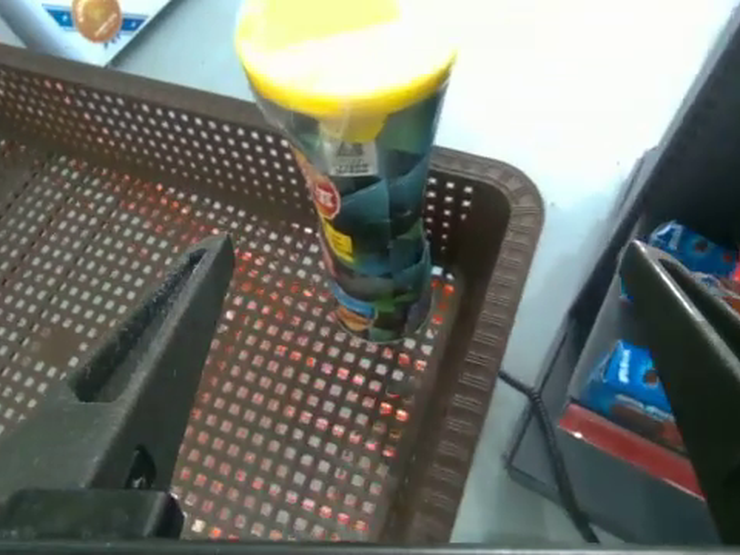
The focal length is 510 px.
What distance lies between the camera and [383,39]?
6.17 inches

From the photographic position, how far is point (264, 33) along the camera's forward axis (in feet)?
0.53

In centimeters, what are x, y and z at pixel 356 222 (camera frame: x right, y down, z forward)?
(-0.5, -2.1, 19.8)

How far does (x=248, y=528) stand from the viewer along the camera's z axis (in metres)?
0.30

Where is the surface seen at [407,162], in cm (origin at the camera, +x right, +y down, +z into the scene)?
(1.3, -4.0, 17.5)

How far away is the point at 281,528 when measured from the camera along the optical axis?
29.8 centimetres

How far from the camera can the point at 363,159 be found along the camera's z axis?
6.59 inches

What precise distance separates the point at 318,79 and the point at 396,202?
0.06 m

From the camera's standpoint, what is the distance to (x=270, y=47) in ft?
0.52

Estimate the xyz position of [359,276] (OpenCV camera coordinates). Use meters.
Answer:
(-0.004, 0.000, 0.236)

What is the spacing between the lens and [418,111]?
0.16 m

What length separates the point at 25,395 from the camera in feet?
1.13

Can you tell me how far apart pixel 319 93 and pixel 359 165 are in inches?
1.14

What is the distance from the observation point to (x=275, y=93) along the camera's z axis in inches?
6.05

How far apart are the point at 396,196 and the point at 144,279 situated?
0.26 meters

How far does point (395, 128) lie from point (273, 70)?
0.134 feet
